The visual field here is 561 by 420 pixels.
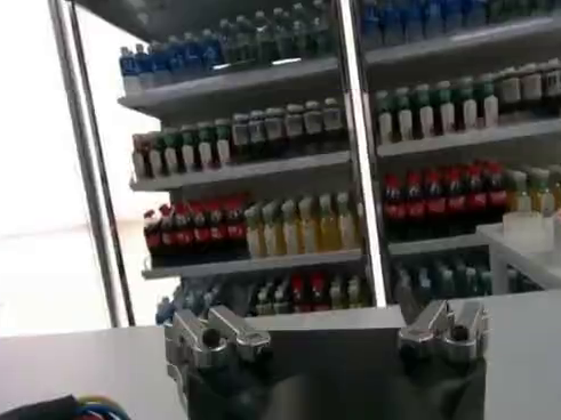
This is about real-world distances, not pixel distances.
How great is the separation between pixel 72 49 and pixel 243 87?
51.47 inches

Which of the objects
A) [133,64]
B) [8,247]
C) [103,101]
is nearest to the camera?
[133,64]

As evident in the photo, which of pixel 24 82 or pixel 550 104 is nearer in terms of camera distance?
pixel 550 104

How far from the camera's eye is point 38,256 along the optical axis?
2512mm

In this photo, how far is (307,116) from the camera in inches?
55.65

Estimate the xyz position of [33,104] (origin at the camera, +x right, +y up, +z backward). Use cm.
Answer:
(-146.1, 62.7, -238.3)

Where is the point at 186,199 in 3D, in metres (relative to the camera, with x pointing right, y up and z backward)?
(-0.449, 0.052, -1.886)

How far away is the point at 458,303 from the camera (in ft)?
1.936

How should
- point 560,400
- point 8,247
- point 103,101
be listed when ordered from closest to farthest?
point 560,400
point 103,101
point 8,247

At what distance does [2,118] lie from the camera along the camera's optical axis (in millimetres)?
2448

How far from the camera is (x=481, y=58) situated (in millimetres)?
1398

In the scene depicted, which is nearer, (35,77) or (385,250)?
(385,250)

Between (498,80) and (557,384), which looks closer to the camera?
(557,384)

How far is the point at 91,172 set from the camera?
2.314 meters

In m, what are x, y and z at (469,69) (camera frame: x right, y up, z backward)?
(0.761, 0.569, -1.468)

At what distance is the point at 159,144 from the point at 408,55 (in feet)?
3.313

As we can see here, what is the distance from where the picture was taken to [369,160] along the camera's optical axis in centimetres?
122.3

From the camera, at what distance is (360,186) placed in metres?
1.224

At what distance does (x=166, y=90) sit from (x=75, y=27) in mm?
349

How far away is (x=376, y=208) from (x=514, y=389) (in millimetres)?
901

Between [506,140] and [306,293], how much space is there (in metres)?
1.042

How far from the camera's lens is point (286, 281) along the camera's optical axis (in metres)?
1.587

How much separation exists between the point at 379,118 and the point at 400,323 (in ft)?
3.130
